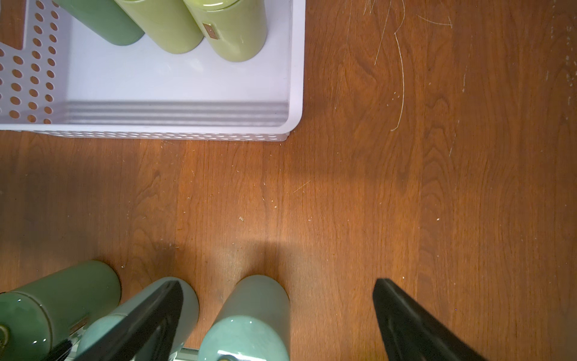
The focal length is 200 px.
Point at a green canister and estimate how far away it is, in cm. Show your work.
Position in the image: (49, 310)
Endpoints: (43, 277), (67, 338)
Span in pixels = √((67 − 43)² + (338 − 277)²) = 66 px
True span ≈ 6.2 cm
Depth = focal length × true span / span in pixels = 200 × 6.2 / 66 = 18.8 cm
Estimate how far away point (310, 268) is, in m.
0.246
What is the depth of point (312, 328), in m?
0.244
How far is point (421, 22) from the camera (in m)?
0.247
